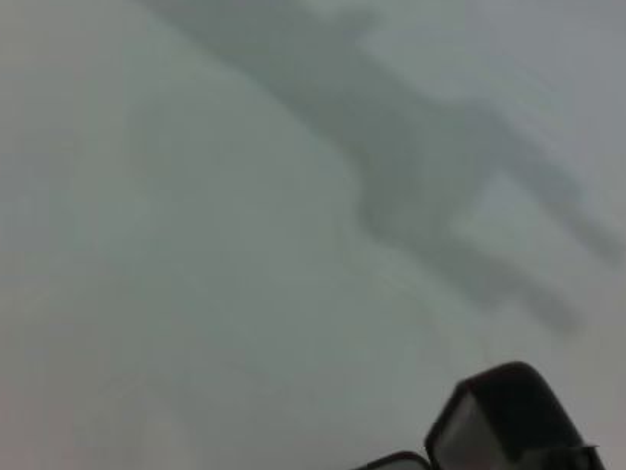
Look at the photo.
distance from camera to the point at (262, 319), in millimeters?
291
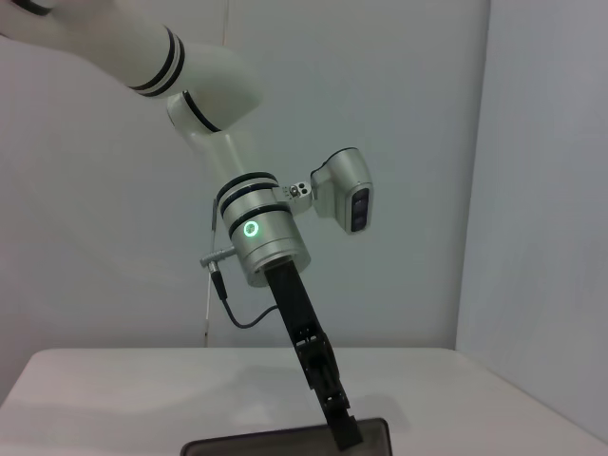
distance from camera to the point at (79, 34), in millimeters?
387
